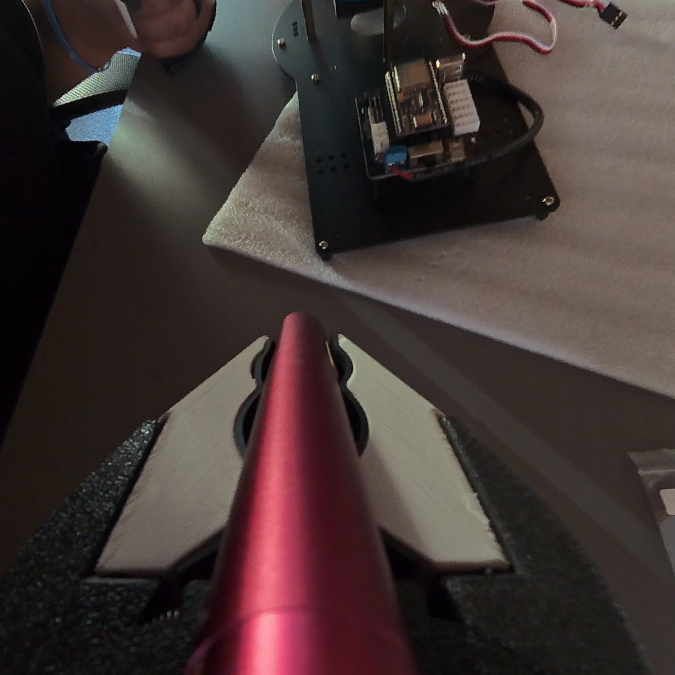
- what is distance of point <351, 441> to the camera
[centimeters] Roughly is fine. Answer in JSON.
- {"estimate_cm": 7}
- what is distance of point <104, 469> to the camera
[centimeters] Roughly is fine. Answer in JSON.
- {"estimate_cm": 7}
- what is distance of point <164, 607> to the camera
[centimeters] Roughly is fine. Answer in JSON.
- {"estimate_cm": 6}
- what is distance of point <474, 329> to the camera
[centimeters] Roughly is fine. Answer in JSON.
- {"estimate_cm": 21}
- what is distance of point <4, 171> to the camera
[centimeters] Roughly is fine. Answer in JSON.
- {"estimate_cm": 26}
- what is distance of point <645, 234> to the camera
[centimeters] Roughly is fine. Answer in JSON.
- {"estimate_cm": 23}
